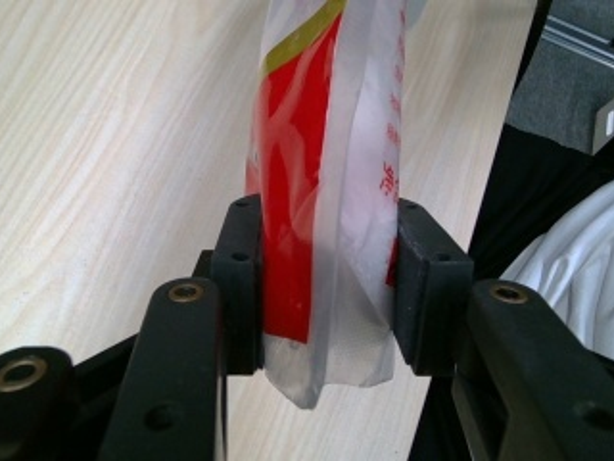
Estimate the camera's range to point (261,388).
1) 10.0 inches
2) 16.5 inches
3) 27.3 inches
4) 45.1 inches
1) 10.0 inches
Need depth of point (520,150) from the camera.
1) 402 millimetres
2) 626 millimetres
1) 402 millimetres
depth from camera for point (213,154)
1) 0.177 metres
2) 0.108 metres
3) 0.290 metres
3) 0.290 metres
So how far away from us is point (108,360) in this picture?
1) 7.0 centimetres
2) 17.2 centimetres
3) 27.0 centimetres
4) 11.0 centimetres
1) 7.0 centimetres
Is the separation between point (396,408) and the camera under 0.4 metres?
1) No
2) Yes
2) Yes
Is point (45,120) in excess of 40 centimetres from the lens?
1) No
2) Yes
1) No
